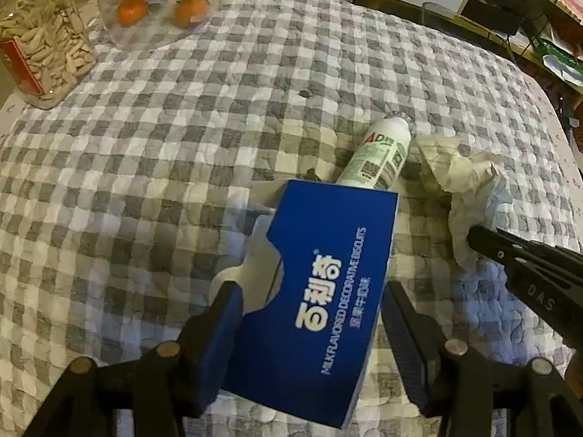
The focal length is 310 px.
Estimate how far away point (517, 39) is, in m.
0.65
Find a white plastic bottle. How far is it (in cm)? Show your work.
Location: (374, 166)
Edges: (361, 145), (401, 169)
Size in pixels = √((401 − 361)² + (169 − 145)²) = 47 px
Real size ≈ 3.2 cm
Distance from the camera = focal length × real size ÷ size in pixels = 310 × 3.2 ÷ 47 = 21.1 cm
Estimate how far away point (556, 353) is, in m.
0.20
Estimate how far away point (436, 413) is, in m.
0.06
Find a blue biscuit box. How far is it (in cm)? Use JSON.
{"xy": [302, 348], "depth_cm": 9.7}
